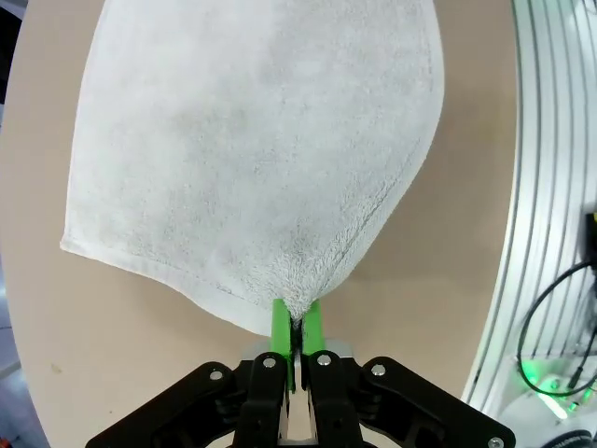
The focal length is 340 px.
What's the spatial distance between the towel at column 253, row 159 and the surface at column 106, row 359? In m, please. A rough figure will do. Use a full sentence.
The surface at column 106, row 359 lies at a distance from the towel at column 253, row 159 of about 0.30 metres.
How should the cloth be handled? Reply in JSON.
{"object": "white cloth", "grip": "pinch an edge or corner", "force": "gentle but firm", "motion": "lift slowly and smoothly"}
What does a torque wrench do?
It tightens a fastener to a set torque.
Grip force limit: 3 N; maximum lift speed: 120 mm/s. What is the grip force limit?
3 N
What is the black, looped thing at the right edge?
A black cable
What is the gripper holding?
The edge of a white cloth
